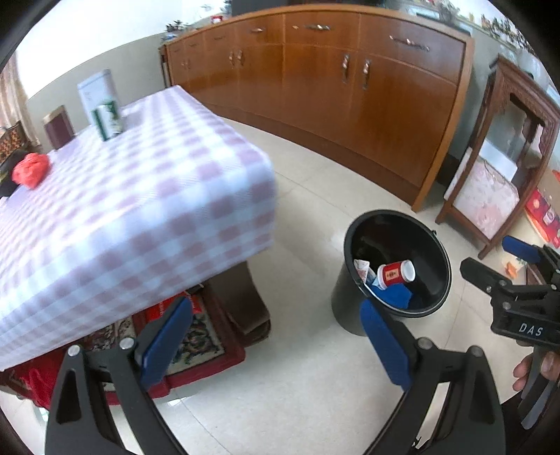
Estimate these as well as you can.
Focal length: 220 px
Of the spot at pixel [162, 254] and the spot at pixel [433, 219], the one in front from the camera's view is the spot at pixel [162, 254].
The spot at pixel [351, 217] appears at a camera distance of 0.754 m.
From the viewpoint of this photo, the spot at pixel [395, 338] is 0.069 m away.
